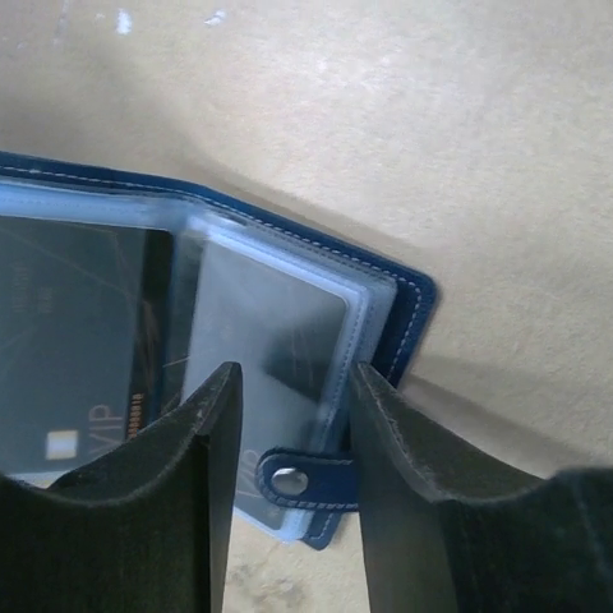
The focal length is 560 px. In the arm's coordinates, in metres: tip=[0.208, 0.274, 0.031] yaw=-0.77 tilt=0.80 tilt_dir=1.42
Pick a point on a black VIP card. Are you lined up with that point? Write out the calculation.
Black VIP card: at (65, 280)
Where the gripper would land if lowered straight down: (309, 363)
Error right in the image: about -0.058 m
Error up in the image: about 0.023 m
Image right, in the arm's axes = (cos(yaw), sin(yaw)) = (cos(-0.77), sin(-0.77)) = (0.718, -0.696)
Image up, in the arm's axes = (-sin(yaw), cos(yaw)) = (0.696, 0.718)
Move = error right * image right + error up * image up = -0.058 * (0.718, -0.696) + 0.023 * (0.696, 0.718) = (-0.026, 0.057) m
New position = tip + move = (0.208, 0.274) + (-0.026, 0.057) = (0.182, 0.331) m
Length of the move = sqrt((-0.026)^2 + 0.057^2) = 0.063 m
Lined up (within 0.02 m)? 0.063 >= 0.02, so no
